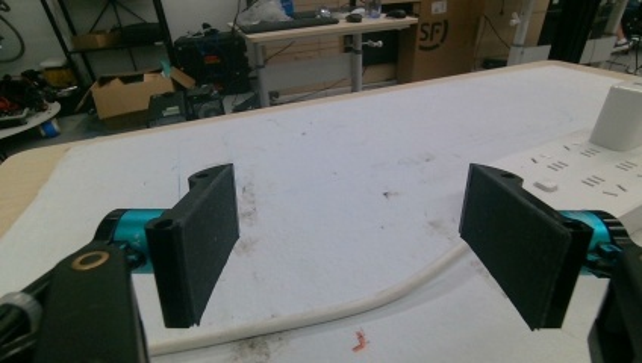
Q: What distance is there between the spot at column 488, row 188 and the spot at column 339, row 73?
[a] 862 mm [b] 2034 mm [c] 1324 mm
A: [b] 2034 mm
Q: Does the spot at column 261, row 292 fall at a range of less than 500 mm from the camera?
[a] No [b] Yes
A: [b] Yes
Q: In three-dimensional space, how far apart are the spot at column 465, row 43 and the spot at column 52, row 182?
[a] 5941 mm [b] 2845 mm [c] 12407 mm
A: [b] 2845 mm
